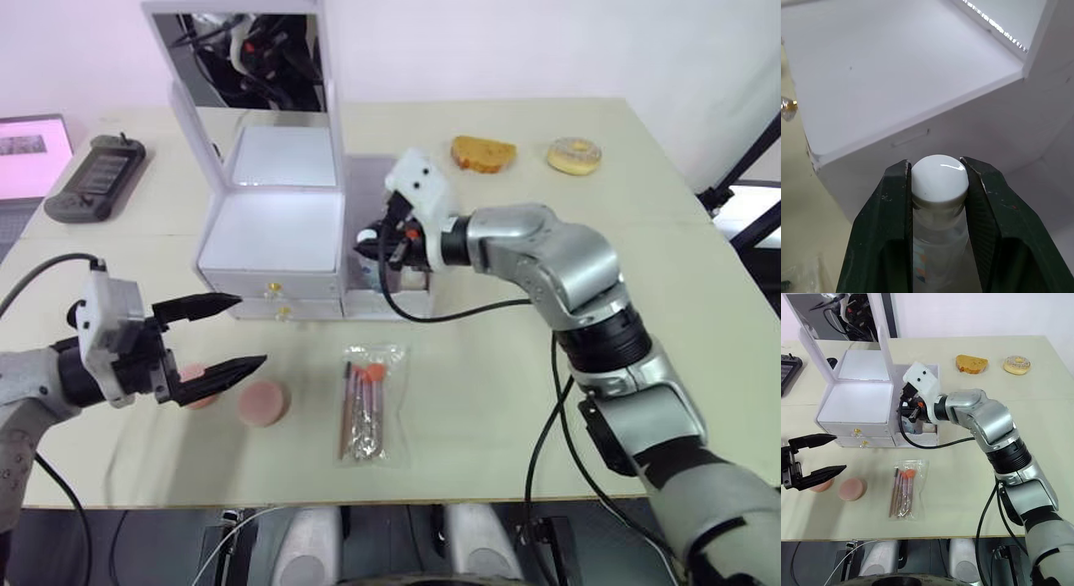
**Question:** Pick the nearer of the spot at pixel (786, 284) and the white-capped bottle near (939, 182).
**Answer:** The white-capped bottle near (939, 182)

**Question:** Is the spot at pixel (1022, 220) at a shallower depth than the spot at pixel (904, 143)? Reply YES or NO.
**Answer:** YES

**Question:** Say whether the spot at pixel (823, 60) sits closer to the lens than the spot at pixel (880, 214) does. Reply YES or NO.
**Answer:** NO

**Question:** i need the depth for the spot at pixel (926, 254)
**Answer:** 0.109 m

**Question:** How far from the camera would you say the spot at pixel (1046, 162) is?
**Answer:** 0.232 m

